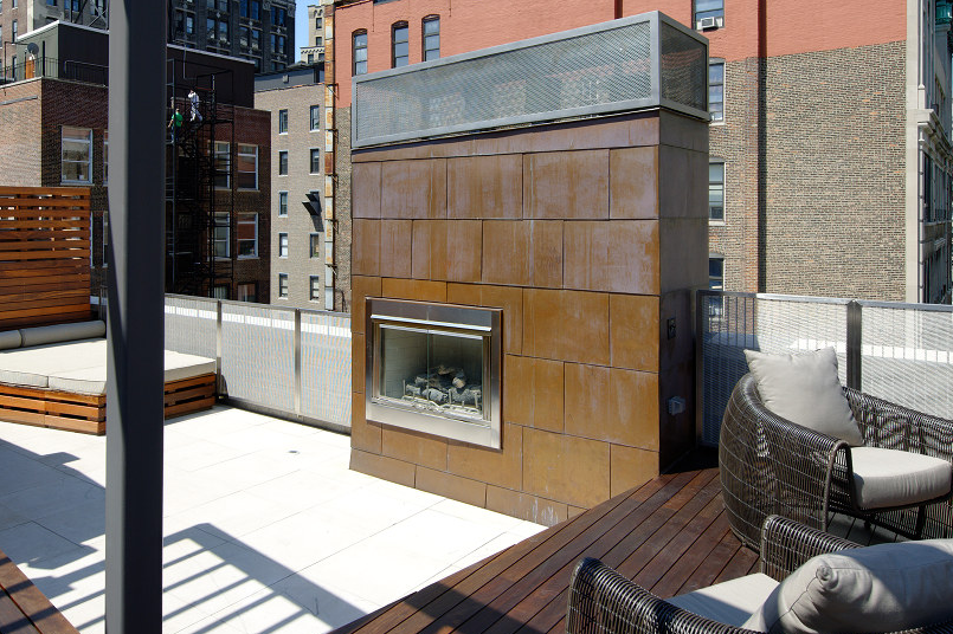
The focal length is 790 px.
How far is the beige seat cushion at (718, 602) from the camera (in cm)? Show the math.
Opposite edges: (682, 608), (777, 581)
Real size ≈ 27.3 cm
Size in the image = √((777 - 682)² + (608 - 581)²) = 99 px
Depth = focal length · real size / size in the image = 790 · 27.3 / 99 = 217.8 cm
